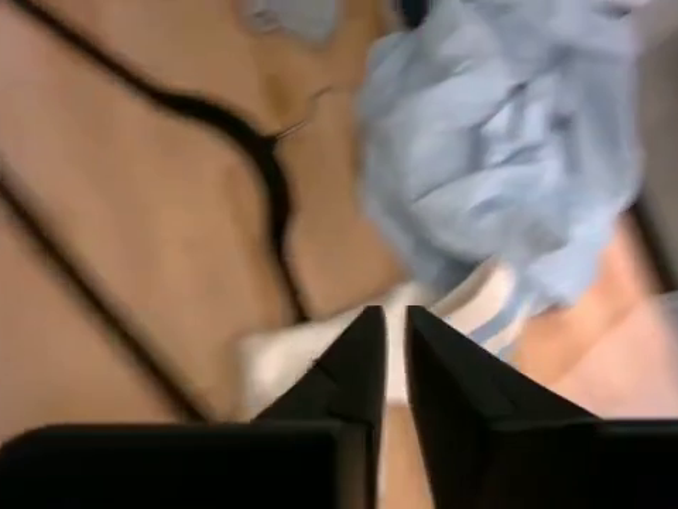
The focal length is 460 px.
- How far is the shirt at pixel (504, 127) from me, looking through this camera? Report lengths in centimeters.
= 30.1
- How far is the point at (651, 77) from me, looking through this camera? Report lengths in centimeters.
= 193.3
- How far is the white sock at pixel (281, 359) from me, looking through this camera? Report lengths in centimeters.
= 29.7
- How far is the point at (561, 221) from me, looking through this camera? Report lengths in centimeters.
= 30.1
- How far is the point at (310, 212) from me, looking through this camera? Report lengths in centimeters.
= 33.3
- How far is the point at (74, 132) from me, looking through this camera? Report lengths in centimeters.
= 28.4
